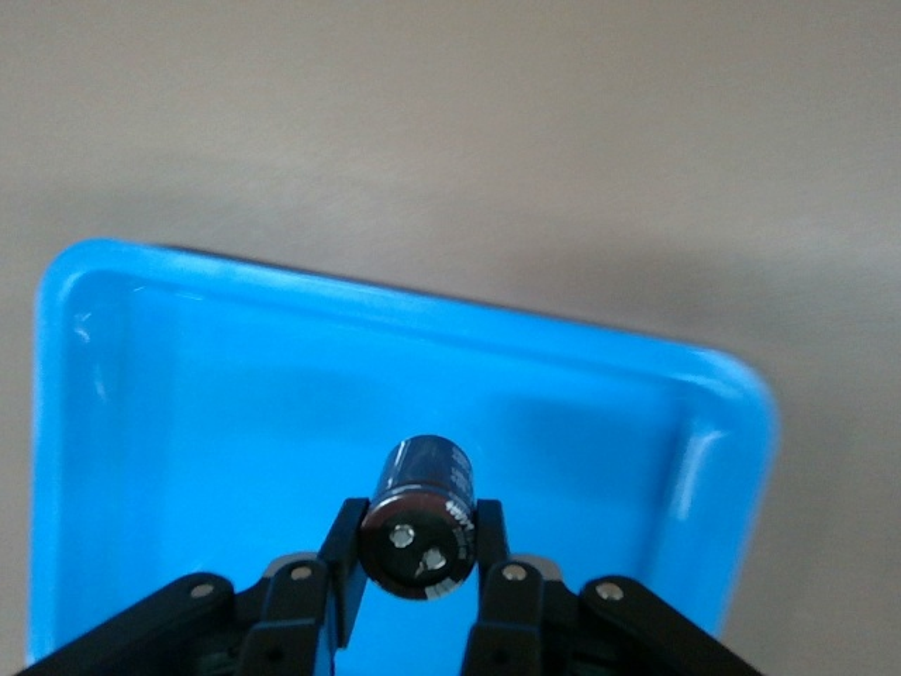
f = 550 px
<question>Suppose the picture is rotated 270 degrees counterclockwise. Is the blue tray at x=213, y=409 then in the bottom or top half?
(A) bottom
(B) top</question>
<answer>B</answer>
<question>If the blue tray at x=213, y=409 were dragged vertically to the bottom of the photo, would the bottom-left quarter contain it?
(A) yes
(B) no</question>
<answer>A</answer>
